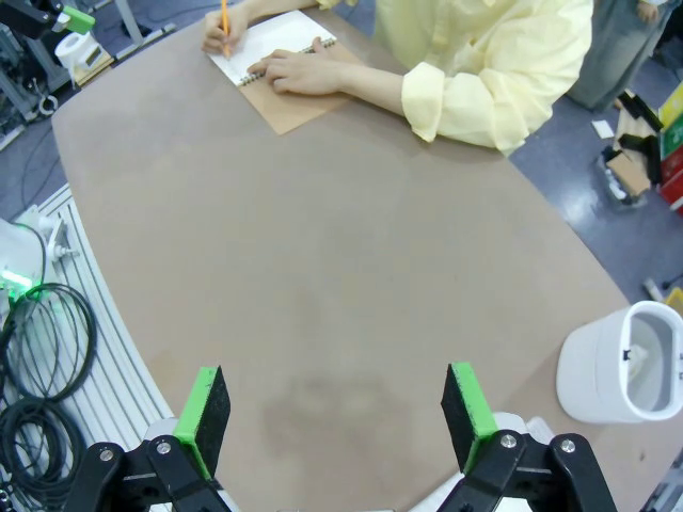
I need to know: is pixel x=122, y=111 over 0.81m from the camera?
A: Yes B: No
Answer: B
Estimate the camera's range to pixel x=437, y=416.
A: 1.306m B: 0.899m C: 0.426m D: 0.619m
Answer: C
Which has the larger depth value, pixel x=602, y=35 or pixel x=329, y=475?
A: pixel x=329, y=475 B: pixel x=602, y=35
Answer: B
